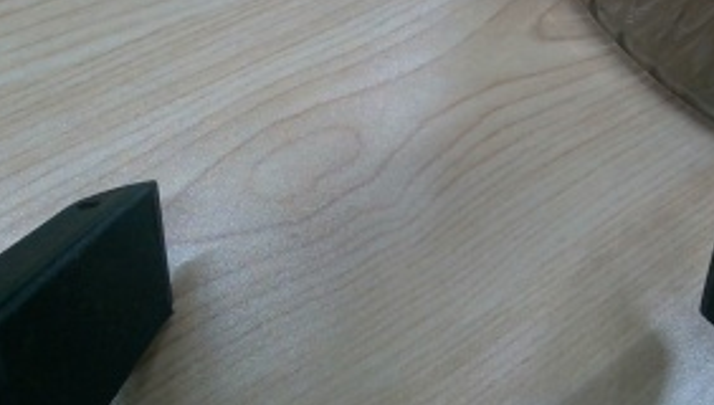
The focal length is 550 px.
- pixel <284, 155> depth from viewpoint: 11.2cm.
- closer to viewer pixel <457, 360> vs pixel <292, 122>: Pixel <457, 360>.
- camera depth of pixel <649, 208>: 11.0cm.
- lens-to-pixel <416, 246> distance: 10.4cm.
- camera-to-pixel <697, 345> distance: 9.8cm.
- pixel <672, 34> camera range: 11.7cm.
- pixel <649, 208> to pixel <672, 34> dist: 4.0cm.
- 3D distance between pixel <284, 155> and pixel <457, 360>: 5.2cm.
